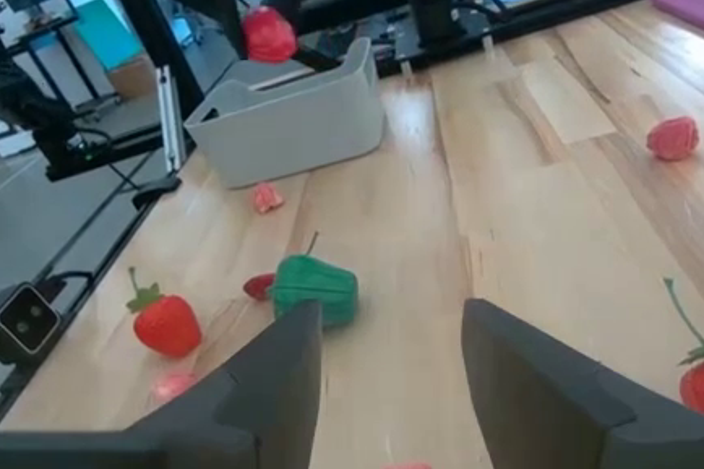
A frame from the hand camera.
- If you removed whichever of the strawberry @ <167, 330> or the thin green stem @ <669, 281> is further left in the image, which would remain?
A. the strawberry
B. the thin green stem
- B.
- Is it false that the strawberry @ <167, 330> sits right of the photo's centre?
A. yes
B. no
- A.
